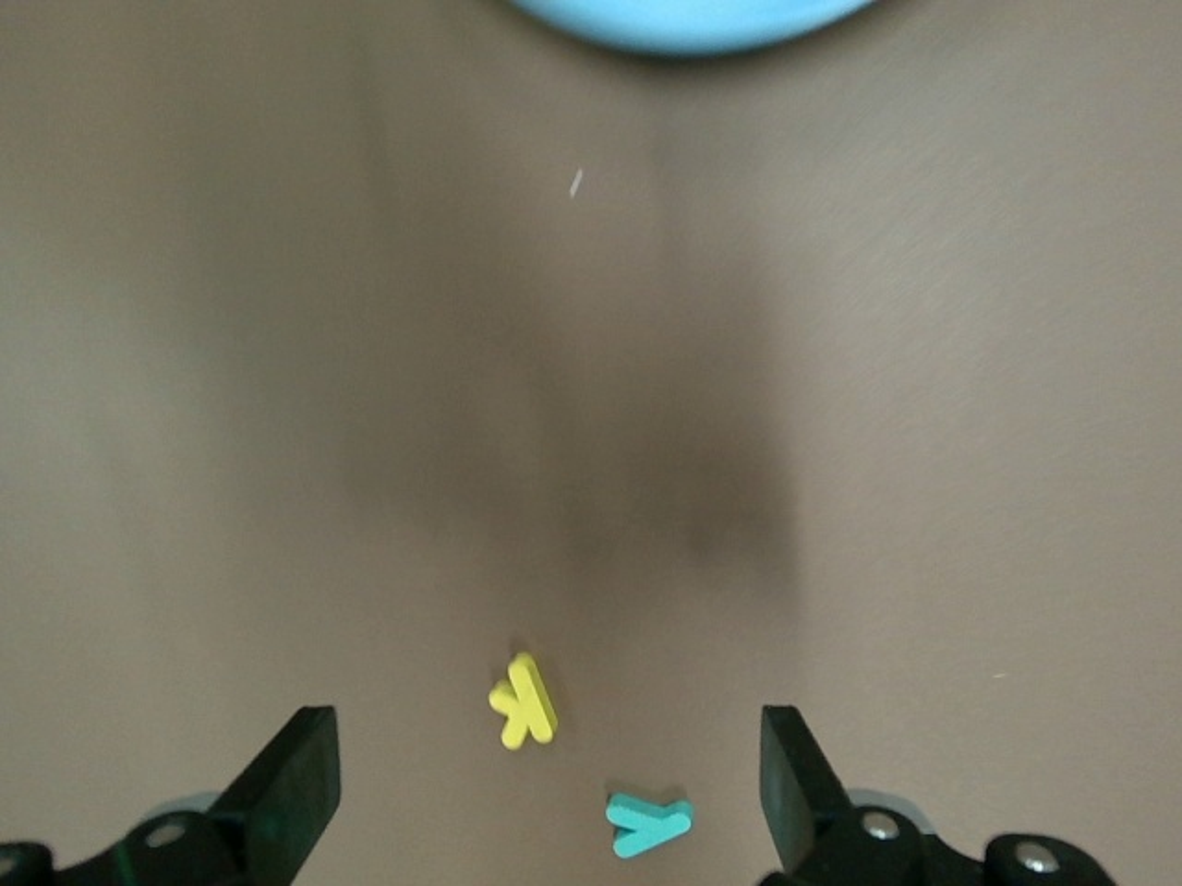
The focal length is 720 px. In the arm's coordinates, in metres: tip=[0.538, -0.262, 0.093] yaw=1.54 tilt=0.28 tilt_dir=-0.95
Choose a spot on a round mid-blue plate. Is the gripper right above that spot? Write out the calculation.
Round mid-blue plate: at (654, 32)
Spot straight below the gripper: (630, 552)
Error right in the image ~ 0.011 m
Error up in the image ~ 0.164 m
Image right, in the arm's axes = (cos(yaw), sin(yaw)) = (cos(1.54), sin(1.54)) = (0.031, 1.000)
Image up, in the arm's axes = (-sin(yaw), cos(yaw)) = (-1.000, 0.031)
Move = error right * image right + error up * image up = 0.011 * (0.031, 1.000) + 0.164 * (-1.000, 0.031) = (-0.164, 0.016) m
Goal = tip + move = (0.538, -0.262) + (-0.164, 0.016) = (0.374, -0.246) m
Length of the move = sqrt((-0.164)**2 + 0.016**2) = 0.165 m
Lined up (within 0.02 m)? 0.165 >= 0.02, so no
